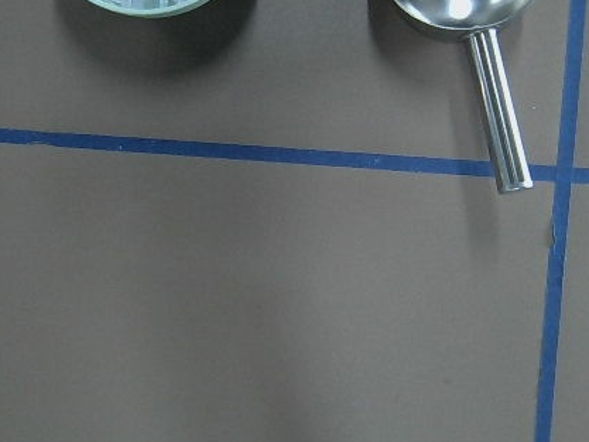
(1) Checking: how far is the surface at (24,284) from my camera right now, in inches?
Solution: Somewhere near 17.0 inches.
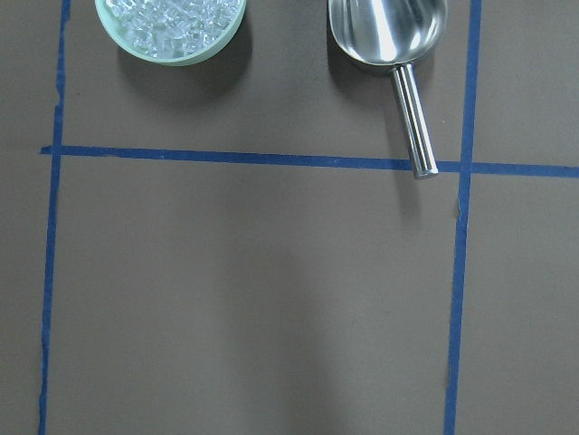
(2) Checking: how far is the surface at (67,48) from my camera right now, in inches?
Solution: Somewhere near 16.6 inches.
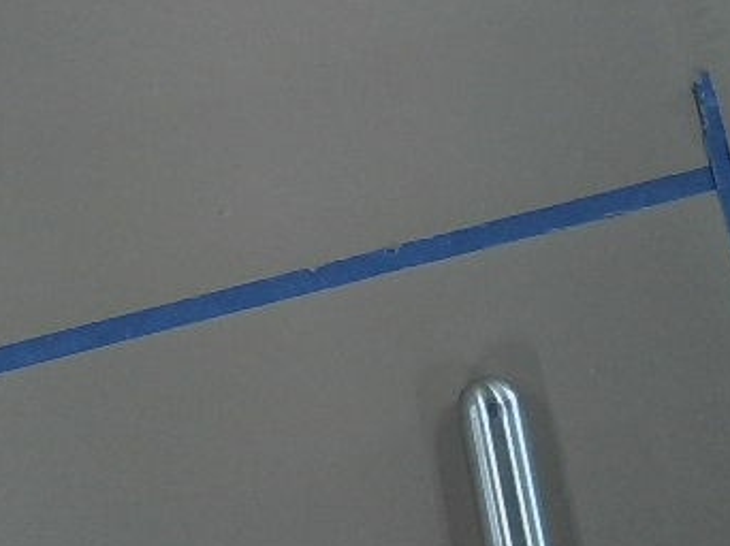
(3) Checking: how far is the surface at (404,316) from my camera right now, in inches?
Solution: Somewhere near 15.3 inches.
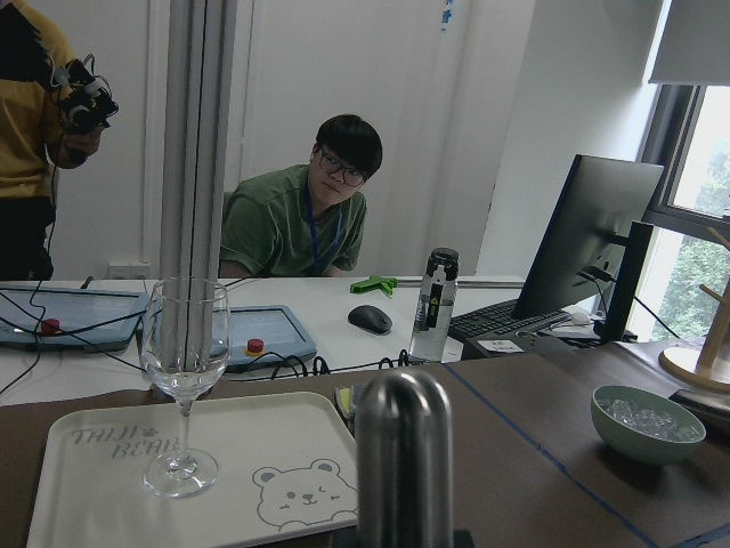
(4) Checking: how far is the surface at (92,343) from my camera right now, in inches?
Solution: Somewhere near 36.6 inches.
